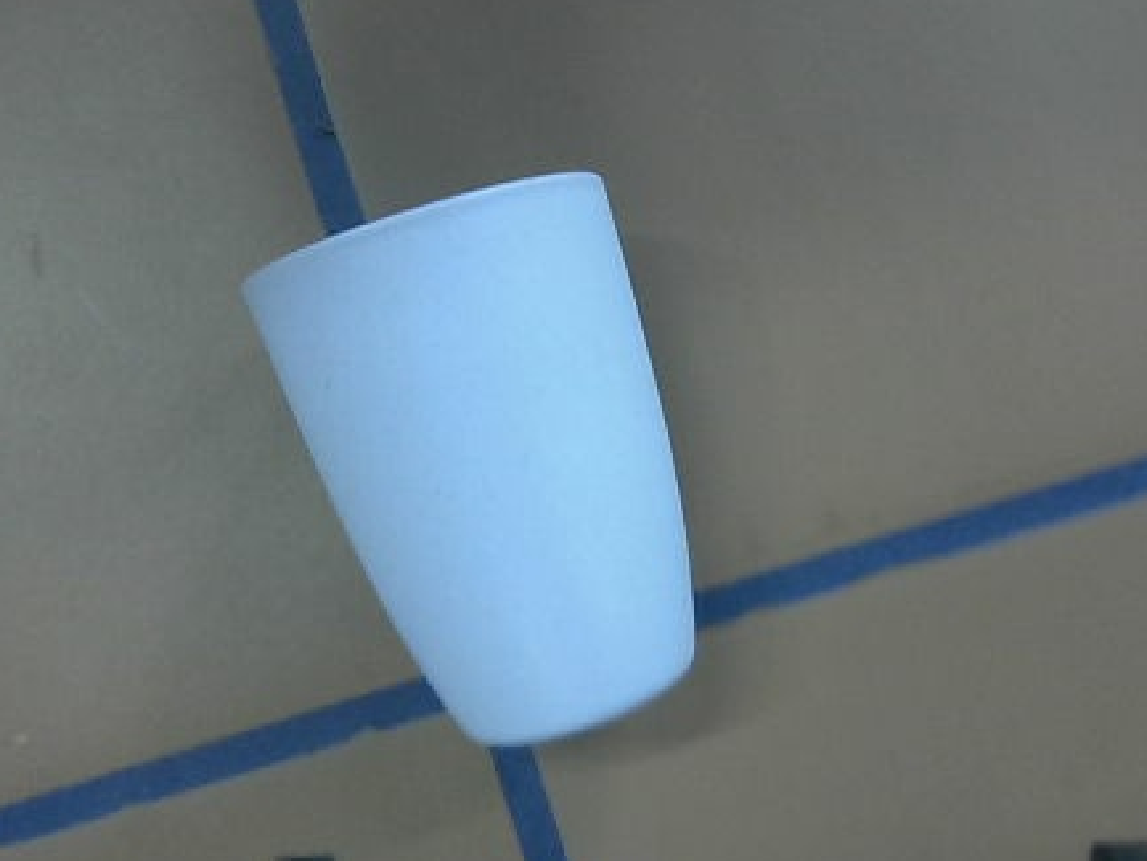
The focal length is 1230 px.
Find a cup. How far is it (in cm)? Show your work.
Position in the image: (454, 340)
Endpoints: (414, 211), (586, 726)
Size in the image = √((586 - 414)² + (726 - 211)²) = 543 px
True size ≈ 10.5 cm
Depth = focal length × true size / size in the image = 1230 × 10.5 / 543 = 23.8 cm
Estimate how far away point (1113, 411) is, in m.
0.306
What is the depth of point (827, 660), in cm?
30.2
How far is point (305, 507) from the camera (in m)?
0.299
